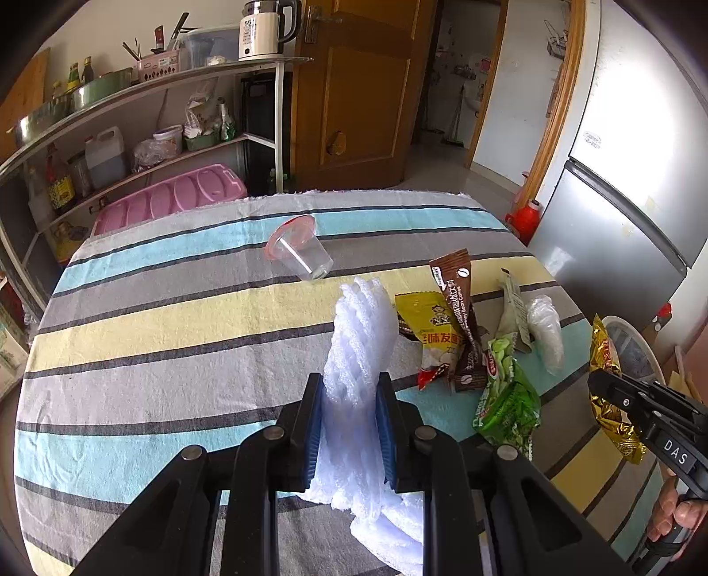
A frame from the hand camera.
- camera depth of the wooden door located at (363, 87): 0.923 metres
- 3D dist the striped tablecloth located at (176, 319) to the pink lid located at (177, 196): 0.739 metres
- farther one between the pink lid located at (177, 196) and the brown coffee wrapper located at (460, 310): the pink lid
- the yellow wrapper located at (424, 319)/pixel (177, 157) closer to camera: the yellow wrapper located at (424, 319)
